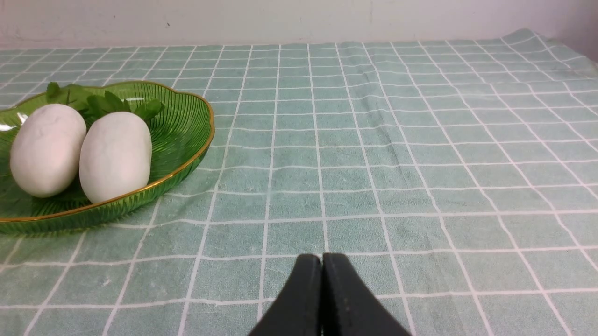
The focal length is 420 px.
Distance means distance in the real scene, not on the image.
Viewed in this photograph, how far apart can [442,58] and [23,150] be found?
0.576 meters

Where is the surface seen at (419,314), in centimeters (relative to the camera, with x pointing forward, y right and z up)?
(27.8, 7.3, -9.1)

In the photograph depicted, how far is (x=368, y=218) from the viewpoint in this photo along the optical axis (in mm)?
358

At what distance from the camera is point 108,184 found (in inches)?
13.45

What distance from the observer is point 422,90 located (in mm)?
574

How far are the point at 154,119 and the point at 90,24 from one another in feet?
1.231

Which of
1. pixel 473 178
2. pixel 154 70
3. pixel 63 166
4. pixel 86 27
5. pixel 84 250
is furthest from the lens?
pixel 86 27

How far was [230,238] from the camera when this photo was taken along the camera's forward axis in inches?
13.34

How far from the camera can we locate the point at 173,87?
23.62 inches

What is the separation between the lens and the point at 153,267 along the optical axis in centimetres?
31.4

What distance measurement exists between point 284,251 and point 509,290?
0.162 metres

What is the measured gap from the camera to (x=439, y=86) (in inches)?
23.04

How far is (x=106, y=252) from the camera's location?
329 millimetres

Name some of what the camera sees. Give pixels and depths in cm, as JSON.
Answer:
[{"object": "green plate", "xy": [187, 135], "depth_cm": 45.5}, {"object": "radishes", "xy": [114, 157], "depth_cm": 35.5}]

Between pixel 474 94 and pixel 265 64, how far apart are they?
315 millimetres

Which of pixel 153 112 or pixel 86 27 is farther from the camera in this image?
pixel 86 27

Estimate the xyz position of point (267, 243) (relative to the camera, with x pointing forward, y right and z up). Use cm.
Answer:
(33.3, -3.2, -5.4)

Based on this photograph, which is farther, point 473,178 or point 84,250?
point 473,178
